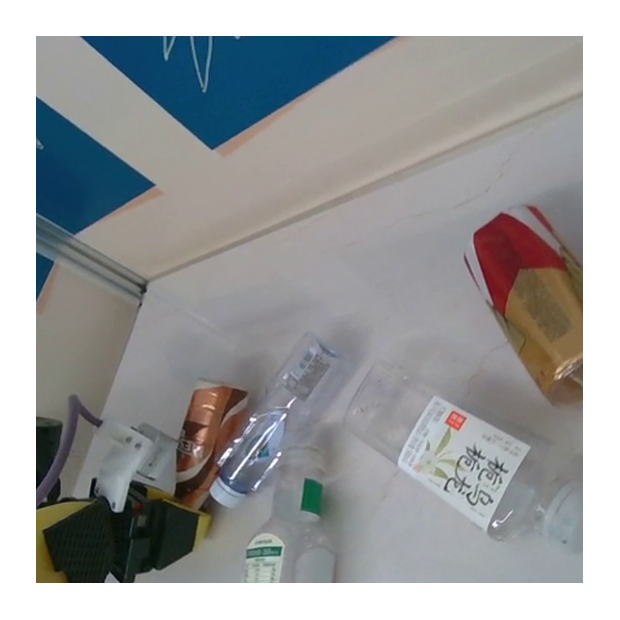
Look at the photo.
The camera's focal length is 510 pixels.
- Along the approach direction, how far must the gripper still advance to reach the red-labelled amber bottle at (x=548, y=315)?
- 228 millimetres
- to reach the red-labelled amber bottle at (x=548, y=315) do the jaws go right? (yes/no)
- yes
